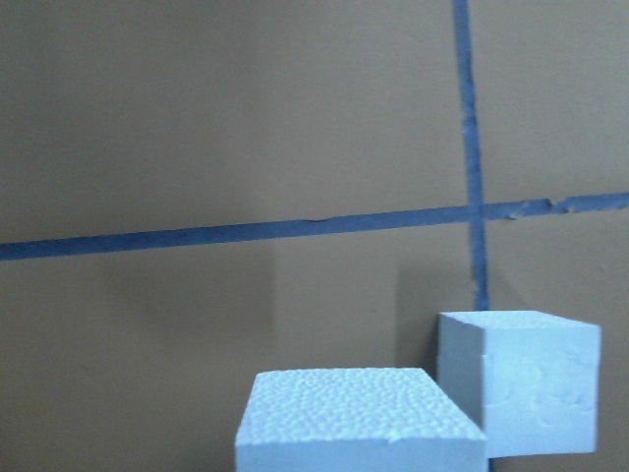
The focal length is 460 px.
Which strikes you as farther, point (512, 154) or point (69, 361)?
point (512, 154)

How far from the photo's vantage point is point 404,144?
0.27m

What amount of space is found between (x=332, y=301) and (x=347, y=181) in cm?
7.1

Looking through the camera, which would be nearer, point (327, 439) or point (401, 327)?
point (327, 439)

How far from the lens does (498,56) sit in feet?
0.90

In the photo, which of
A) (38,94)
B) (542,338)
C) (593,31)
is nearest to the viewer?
(542,338)

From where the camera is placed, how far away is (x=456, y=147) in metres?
0.27

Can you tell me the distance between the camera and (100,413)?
0.840ft

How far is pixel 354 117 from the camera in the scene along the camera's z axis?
0.27m

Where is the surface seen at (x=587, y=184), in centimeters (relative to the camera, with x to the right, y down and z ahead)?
(16.7, -3.3, 28.0)

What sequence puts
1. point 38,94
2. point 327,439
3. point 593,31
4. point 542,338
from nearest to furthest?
point 327,439, point 542,338, point 38,94, point 593,31

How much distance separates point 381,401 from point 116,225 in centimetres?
18.2

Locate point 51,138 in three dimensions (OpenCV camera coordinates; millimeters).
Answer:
(-147, -56, 254)

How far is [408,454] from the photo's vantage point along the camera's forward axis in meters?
0.12

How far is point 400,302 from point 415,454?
149 mm

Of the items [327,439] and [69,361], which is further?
[69,361]

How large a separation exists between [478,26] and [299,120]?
12.3cm

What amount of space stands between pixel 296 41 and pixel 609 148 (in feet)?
0.66

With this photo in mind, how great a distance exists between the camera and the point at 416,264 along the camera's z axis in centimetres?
27.1

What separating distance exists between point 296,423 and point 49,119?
22.2 centimetres

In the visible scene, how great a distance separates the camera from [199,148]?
26.1 cm

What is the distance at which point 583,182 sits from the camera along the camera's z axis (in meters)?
0.28

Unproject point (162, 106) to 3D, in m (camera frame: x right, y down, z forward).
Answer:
(-0.086, -0.075, 0.259)
